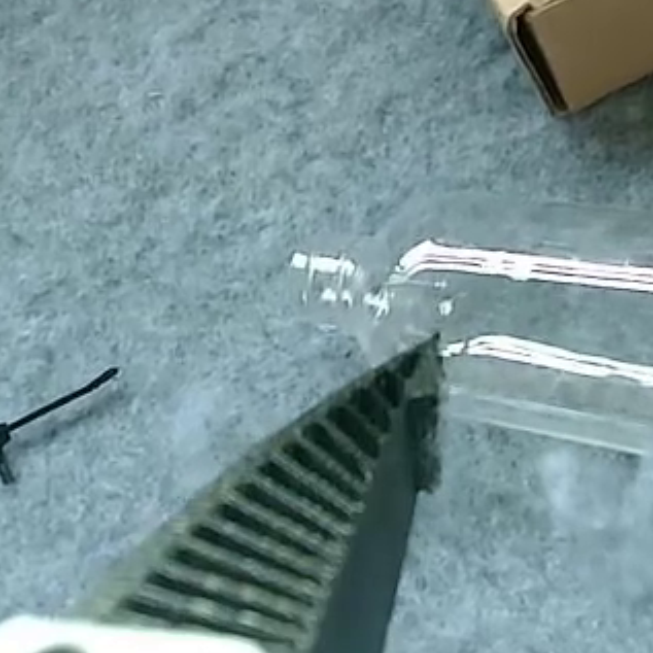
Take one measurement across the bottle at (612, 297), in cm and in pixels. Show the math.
True size ≈ 4.7 cm
Edge pixels: (590, 444), (626, 212)
Size in the image = √((626 − 590)² + (444 − 212)²) = 235 px
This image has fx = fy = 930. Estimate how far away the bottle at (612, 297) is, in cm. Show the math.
Distance = focal length × true size / size in the image = 930 × 4.7 / 235 = 18.6 cm
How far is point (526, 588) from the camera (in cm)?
17.4
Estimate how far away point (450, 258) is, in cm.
19.8
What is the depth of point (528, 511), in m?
0.178
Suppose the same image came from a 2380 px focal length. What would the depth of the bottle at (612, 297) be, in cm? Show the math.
Distance = focal length × true size / size in the image = 2380 × 4.7 / 235 = 47.6 cm
